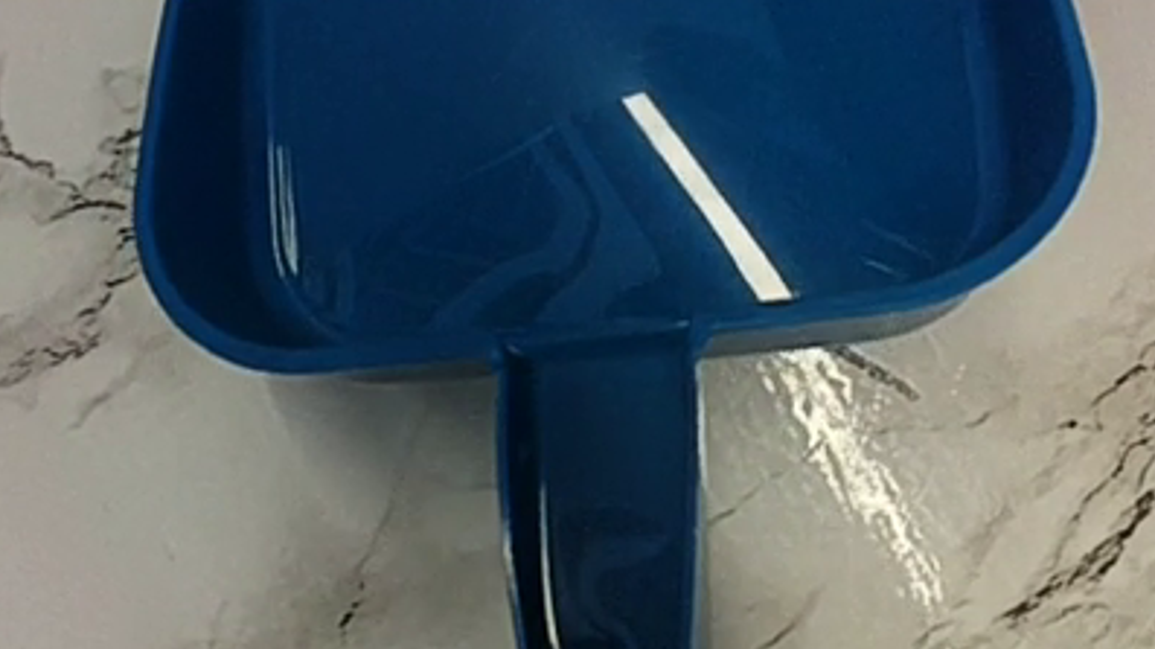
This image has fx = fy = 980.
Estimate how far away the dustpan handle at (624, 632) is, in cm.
9.5
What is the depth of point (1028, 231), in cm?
9.5
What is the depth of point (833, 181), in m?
0.136
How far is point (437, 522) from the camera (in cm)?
14.1
